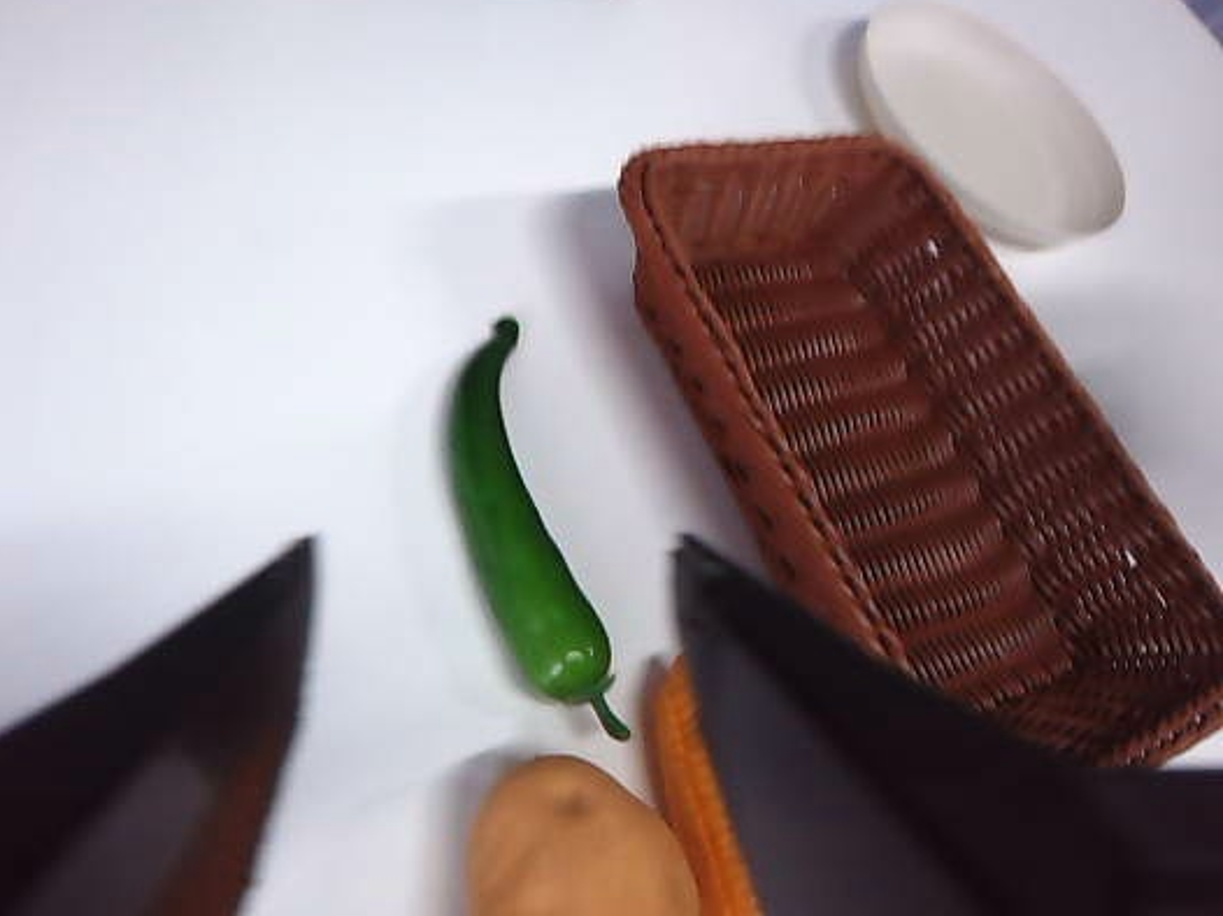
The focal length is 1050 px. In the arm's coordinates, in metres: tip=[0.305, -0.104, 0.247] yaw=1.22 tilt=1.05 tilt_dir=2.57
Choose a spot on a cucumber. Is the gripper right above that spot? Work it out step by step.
Cucumber: pixel (515, 531)
Spot straight below the gripper: (208, 902)
Error right in the image ≈ 0.082 m
Error up in the image ≈ 0.116 m
Image right, in the arm's axes = (cos(yaw), sin(yaw)) = (cos(1.22), sin(1.22)) = (0.344, 0.939)
Image up, in the arm's axes = (-sin(yaw), cos(yaw)) = (-0.939, 0.344)
Move = error right · image right + error up · image up = 0.082 · (0.344, 0.939) + 0.116 · (-0.939, 0.344) = (-0.081, 0.117) m
Goal = tip + move = (0.305, -0.104) + (-0.081, 0.117) = (0.224, 0.013) m
Distance to move = √((-0.081)² + 0.117²) = 0.142 m
Lined up (within 0.02 m)? 0.142 ≥ 0.02, so no
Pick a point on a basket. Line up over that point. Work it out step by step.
Basket: pixel (921, 454)
Spot straight below the gripper: (208, 902)
Error right in the image ≈ 0.281 m
Error up in the image ≈ 0.195 m
Image right, in the arm's axes = (cos(yaw), sin(yaw)) = (cos(1.22), sin(1.22)) = (0.344, 0.939)
Image up, in the arm's axes = (-sin(yaw), cos(yaw)) = (-0.939, 0.344)
Move = error right · image right + error up · image up = 0.281 · (0.344, 0.939) + 0.195 · (-0.939, 0.344) = (-0.086, 0.331) m
Goal = tip + move = (0.305, -0.104) + (-0.086, 0.331) = (0.219, 0.227) m
Distance to move = √((-0.086)² + 0.331²) = 0.342 m
Already lined up (within 0.02 m)? 0.342 ≥ 0.02, so no
